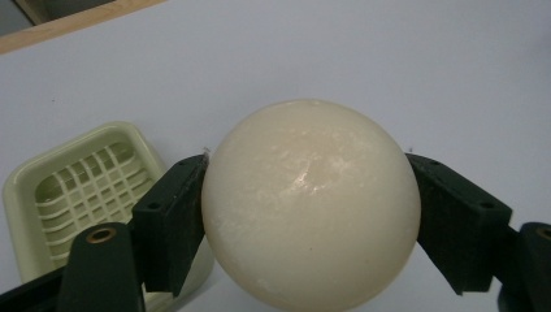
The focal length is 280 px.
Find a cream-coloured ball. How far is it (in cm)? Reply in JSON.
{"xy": [312, 204], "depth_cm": 7.1}
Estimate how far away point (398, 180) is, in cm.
7.6
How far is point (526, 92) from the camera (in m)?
0.25
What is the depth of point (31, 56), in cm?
27.4
